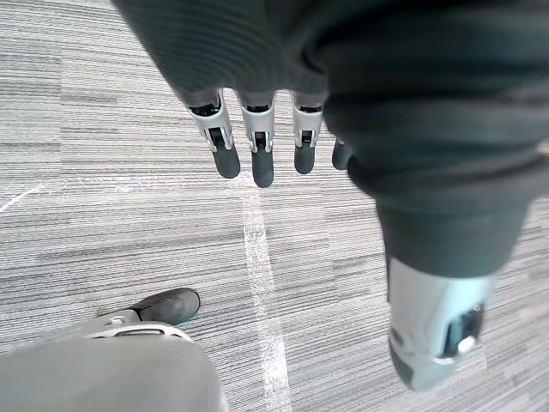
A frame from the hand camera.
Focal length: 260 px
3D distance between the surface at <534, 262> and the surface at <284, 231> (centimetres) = 90
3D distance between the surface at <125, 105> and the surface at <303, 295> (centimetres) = 55
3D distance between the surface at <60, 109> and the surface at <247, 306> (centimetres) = 53
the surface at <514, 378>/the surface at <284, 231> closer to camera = surface at <284, 231>
